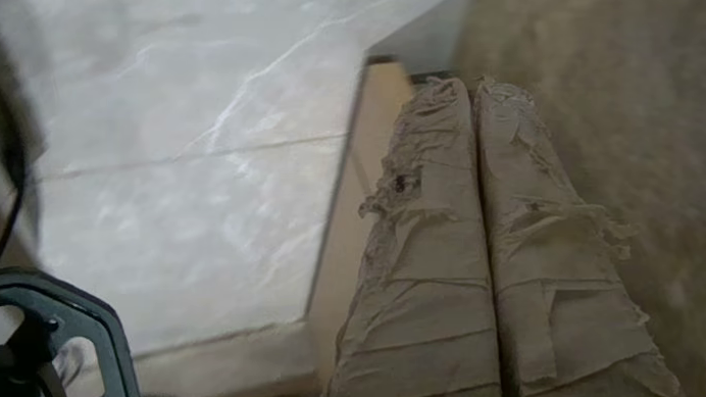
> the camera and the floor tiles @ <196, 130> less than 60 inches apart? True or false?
True.
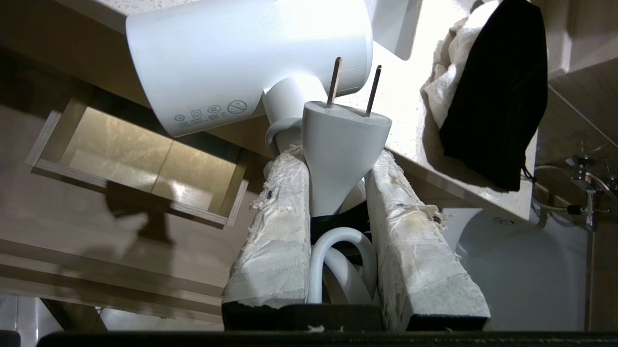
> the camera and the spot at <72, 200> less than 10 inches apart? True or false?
False.
